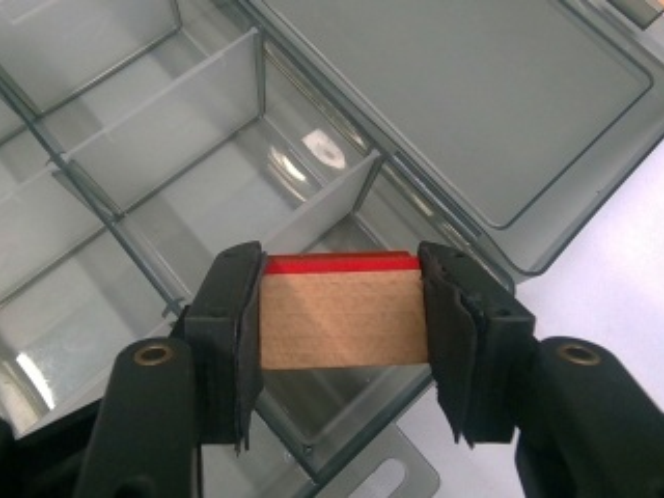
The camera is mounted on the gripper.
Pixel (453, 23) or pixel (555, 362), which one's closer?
Between pixel (555, 362) and pixel (453, 23), the one that comes first in depth is pixel (555, 362).
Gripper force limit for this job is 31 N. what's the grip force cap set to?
31 N
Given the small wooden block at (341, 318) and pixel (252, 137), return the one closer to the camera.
When the small wooden block at (341, 318) and pixel (252, 137) are compared by distance to the camera, the closer is the small wooden block at (341, 318).
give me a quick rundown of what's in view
A black two-jaw gripper is holding a tan block with a red top edge. Below it is a clear plastic organizer box with divided compartments and its lid open, sitting on a pale surface.
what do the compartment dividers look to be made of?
They look like clear or slightly frosted plastic.
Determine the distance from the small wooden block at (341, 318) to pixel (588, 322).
The Euclidean distance from the small wooden block at (341, 318) to pixel (588, 322) measures 11.2 cm.
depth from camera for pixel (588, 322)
In this image, the depth of pixel (588, 322) is roughly 15.7 cm.
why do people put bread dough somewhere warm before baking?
Warmth helps the yeast work faster so the dough rises.
